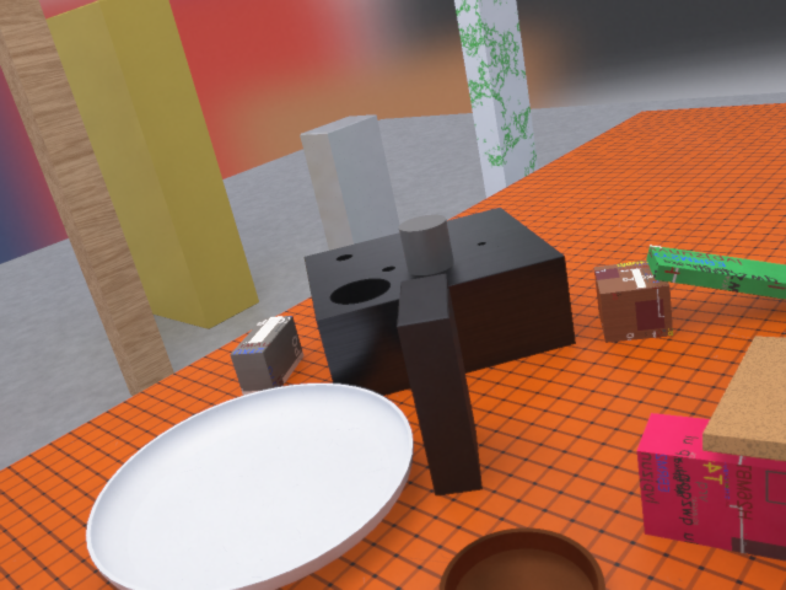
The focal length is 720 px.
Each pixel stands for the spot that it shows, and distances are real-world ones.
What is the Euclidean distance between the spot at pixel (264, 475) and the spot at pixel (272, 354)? About 14.0 centimetres.
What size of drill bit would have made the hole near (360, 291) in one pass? About 5.2 centimetres.
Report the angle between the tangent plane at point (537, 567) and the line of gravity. About 90°.
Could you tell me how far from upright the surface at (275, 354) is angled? About 0°.
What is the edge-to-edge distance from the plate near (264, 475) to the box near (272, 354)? About 3.5 centimetres.
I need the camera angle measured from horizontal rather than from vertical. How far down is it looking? About 22°.
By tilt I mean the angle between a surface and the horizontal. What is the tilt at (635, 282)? About 0°.
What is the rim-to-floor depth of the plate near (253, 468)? About 2.0 centimetres.
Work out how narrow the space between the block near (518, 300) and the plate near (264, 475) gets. About 0.5 centimetres.
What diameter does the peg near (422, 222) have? About 4.0 centimetres.
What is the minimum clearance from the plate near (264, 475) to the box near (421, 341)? About 1.0 centimetres.
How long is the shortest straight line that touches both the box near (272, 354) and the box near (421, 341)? About 16.9 centimetres.
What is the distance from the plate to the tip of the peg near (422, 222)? About 3.9 centimetres.
